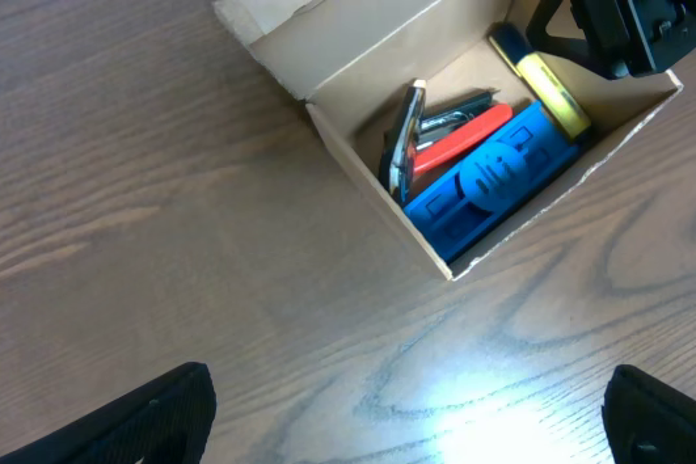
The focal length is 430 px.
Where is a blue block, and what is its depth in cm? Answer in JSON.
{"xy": [490, 182], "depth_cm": 32.2}
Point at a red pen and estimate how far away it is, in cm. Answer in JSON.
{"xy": [488, 122], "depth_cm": 33.2}
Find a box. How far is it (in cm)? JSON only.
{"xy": [348, 51], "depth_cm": 25.4}
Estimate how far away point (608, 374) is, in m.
0.341
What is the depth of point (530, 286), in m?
0.345
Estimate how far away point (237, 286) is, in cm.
33.5
